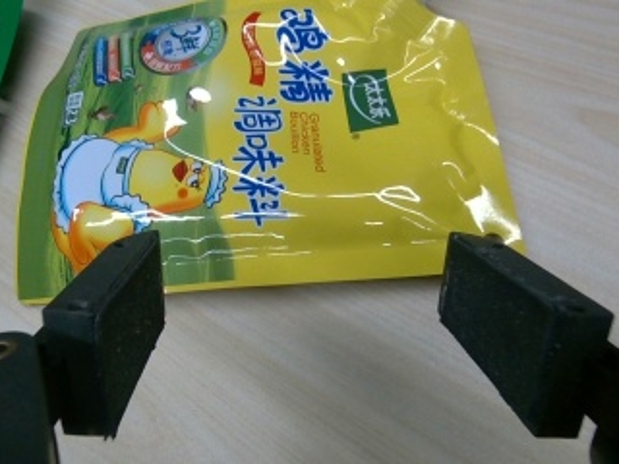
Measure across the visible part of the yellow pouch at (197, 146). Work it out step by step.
Actual size: about 20.1 cm
Opposite edges: (25, 159), (492, 125)
Apparent size = sqrt((492 - 25)^2 + (159 - 125)^2) = 468 px
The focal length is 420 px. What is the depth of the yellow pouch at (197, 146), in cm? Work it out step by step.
Distance = focal length * actual size / apparent size = 420 * 20.1 / 468 = 18.0 cm
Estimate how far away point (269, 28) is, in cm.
18.6
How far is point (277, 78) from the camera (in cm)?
17.8
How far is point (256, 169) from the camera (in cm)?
16.2
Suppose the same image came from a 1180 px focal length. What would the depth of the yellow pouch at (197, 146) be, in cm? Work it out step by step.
Distance = focal length * actual size / apparent size = 1180 * 20.1 / 468 = 50.7 cm
